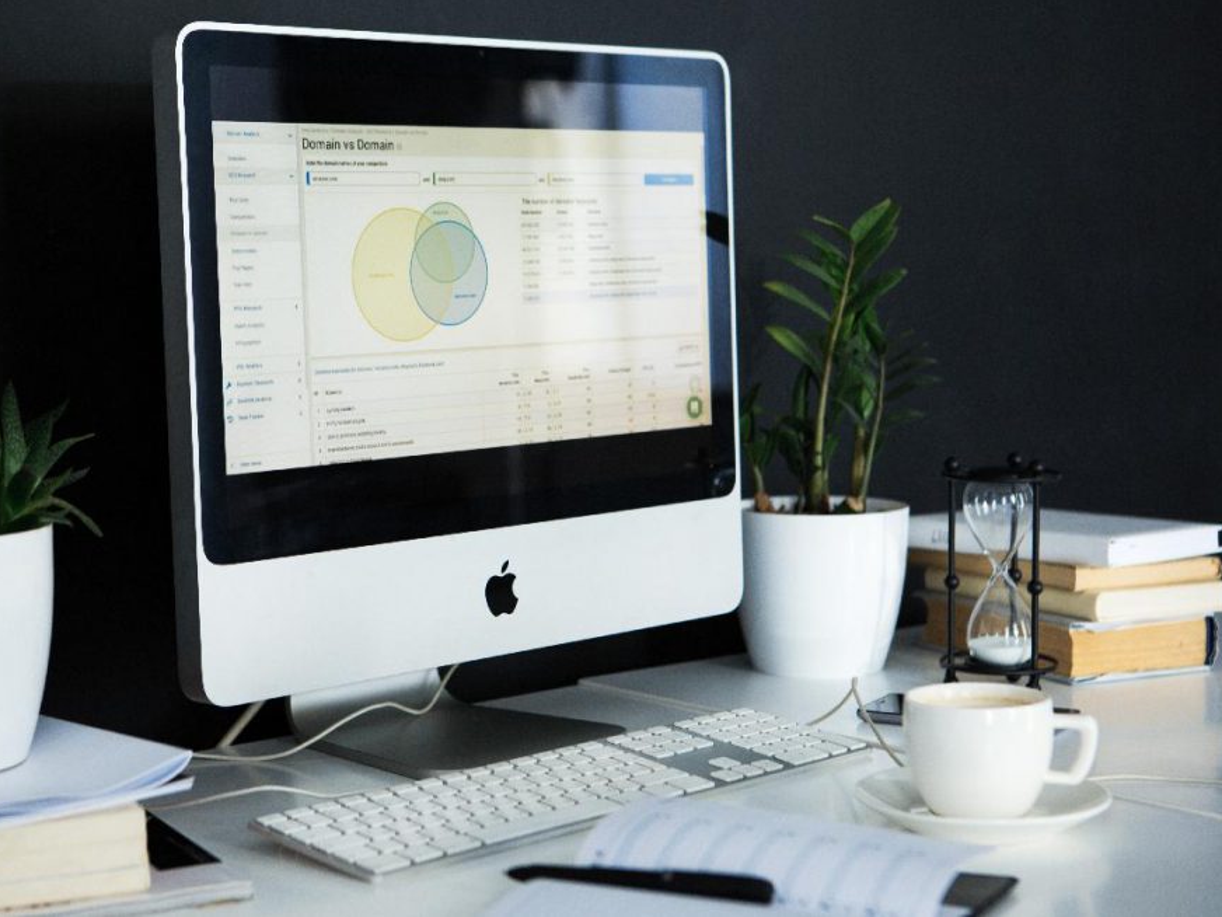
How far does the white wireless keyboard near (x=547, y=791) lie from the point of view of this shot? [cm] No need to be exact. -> 149 cm
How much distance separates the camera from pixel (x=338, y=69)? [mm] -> 1570 mm
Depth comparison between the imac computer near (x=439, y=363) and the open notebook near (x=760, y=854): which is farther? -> the imac computer
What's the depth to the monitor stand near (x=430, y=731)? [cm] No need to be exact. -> 169 cm
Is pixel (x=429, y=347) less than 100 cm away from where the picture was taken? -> no
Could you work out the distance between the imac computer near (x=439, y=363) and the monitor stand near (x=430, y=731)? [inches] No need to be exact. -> 10 in
